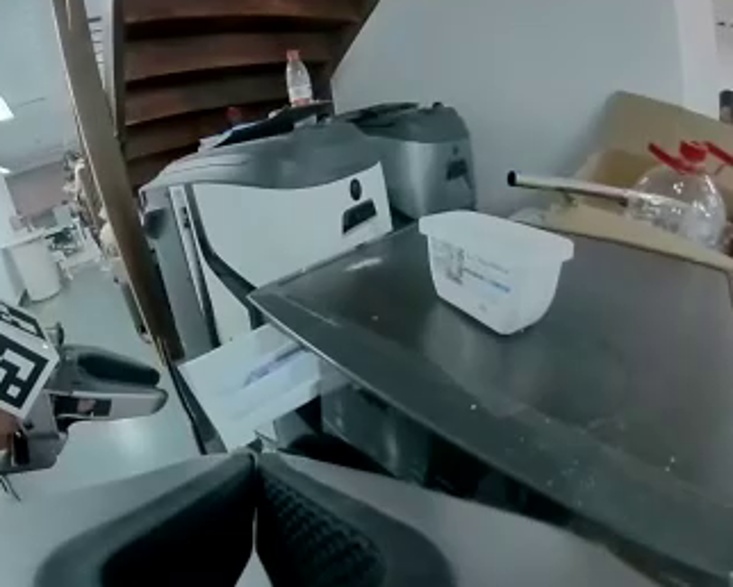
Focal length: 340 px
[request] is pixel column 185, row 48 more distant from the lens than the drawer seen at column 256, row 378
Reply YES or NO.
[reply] YES
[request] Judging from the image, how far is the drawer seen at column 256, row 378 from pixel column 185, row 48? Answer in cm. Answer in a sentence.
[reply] As the crow flies, the drawer seen at column 256, row 378 to pixel column 185, row 48 is 152.3 cm.
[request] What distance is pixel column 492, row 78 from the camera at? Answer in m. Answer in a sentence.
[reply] Measured from the camera, pixel column 492, row 78 is 1.367 m away.
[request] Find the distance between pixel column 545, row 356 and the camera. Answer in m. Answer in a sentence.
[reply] In this image, the depth of pixel column 545, row 356 is roughly 0.338 m.
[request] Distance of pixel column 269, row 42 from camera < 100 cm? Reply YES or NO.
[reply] NO
